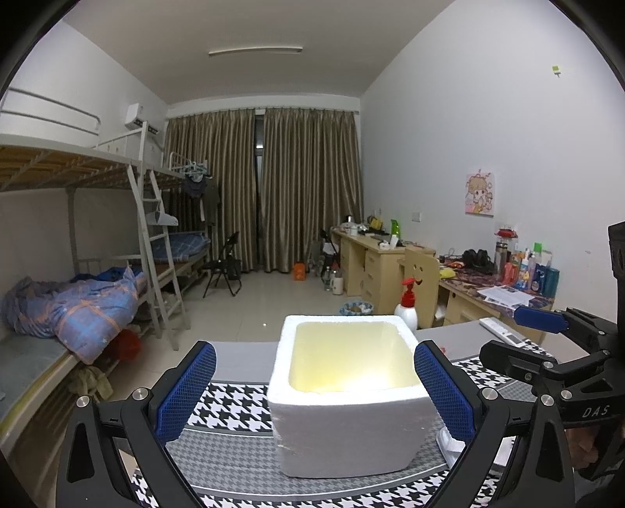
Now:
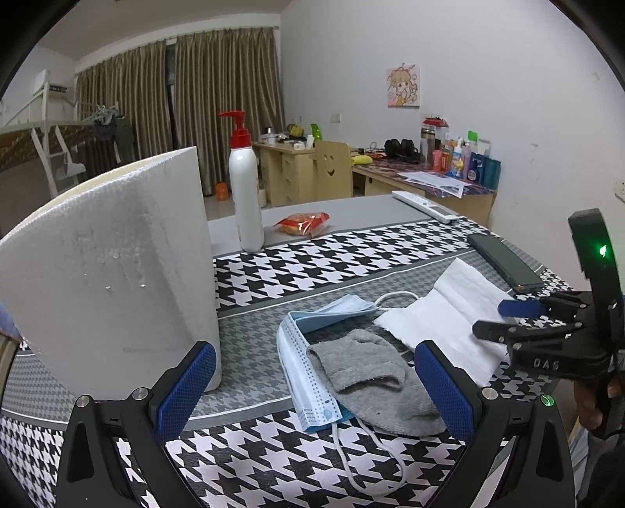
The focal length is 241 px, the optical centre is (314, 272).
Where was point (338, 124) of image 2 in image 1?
[417, 223]
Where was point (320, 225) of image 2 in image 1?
hidden
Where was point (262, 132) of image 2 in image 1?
[342, 219]
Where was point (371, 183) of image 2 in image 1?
[454, 298]
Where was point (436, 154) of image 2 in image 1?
[507, 267]
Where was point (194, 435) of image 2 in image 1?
[397, 488]
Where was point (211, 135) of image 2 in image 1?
[294, 214]
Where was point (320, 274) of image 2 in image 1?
hidden
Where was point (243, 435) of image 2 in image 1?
[424, 484]
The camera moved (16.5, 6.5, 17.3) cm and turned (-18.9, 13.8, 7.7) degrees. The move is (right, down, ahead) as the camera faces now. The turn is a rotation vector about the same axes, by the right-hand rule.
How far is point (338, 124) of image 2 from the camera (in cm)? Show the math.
In image 1: (417, 223)
Lens distortion: too large to triangulate
Estimated depth: about 198.1 cm
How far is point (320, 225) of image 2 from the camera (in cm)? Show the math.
In image 1: hidden, so can't triangulate
Estimated depth: about 37.3 cm
